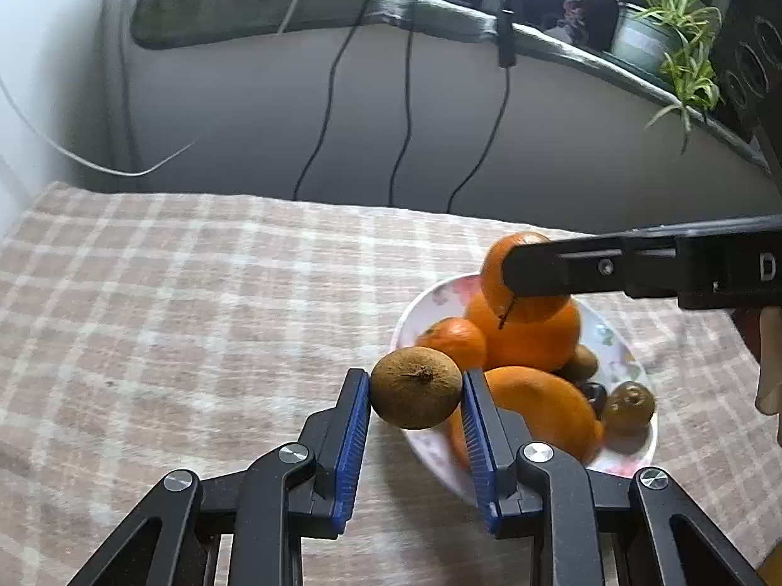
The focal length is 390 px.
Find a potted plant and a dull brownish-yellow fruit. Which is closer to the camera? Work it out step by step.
Potted plant: at (670, 16), depth ≈ 35.9 cm
Dull brownish-yellow fruit: at (417, 383), depth ≈ 11.8 cm
Comparison: 11.8 < 35.9
Closer to the camera: dull brownish-yellow fruit
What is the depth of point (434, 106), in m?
0.43
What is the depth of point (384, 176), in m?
0.48
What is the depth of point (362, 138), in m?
0.45
